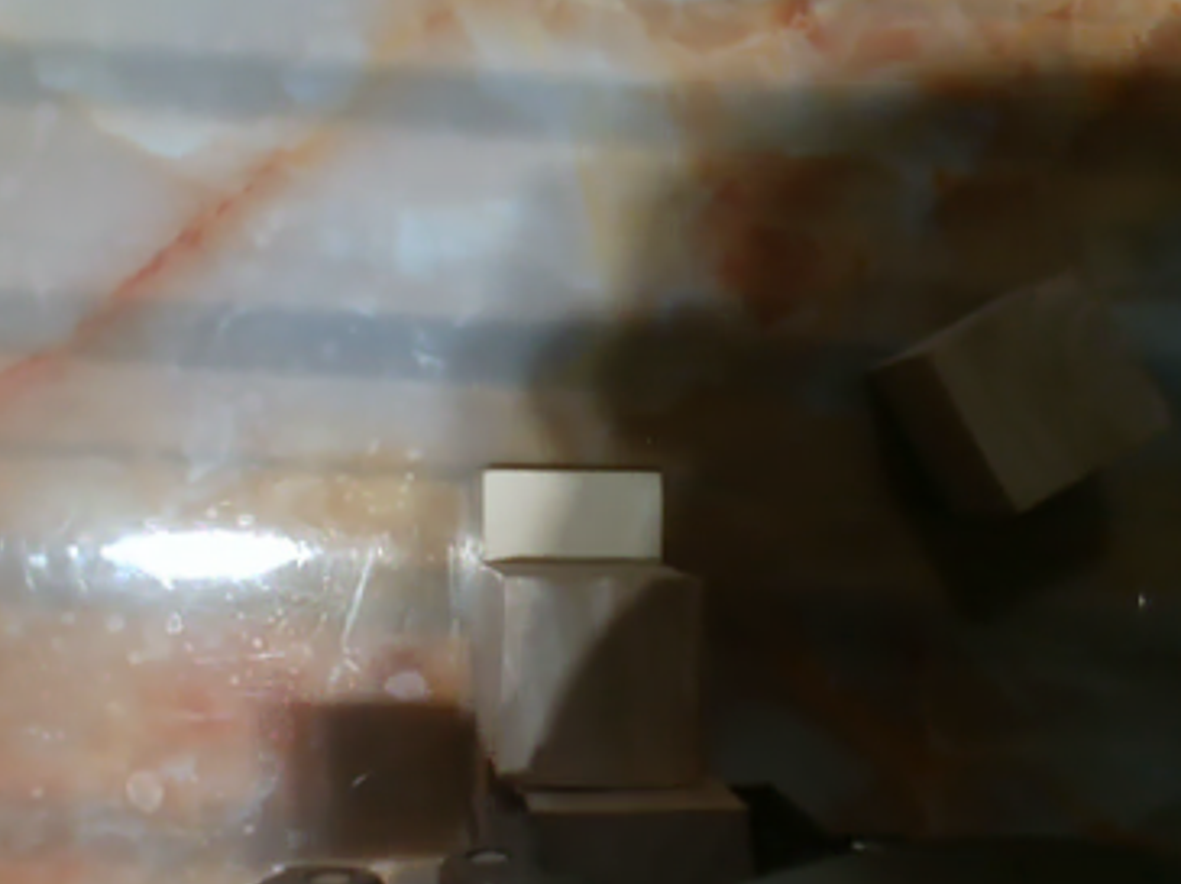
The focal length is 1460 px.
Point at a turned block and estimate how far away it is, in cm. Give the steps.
Position in the image: (590, 626)
Edges: (587, 565), (587, 785)
Size in pixels = 785 - 565 = 220 px
Real size ≈ 3.0 cm
Distance from the camera = focal length * real size / size in pixels = 1460 * 3.0 / 220 = 19.9 cm
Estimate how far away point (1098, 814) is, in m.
0.266
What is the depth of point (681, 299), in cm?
26.6
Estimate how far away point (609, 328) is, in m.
0.266
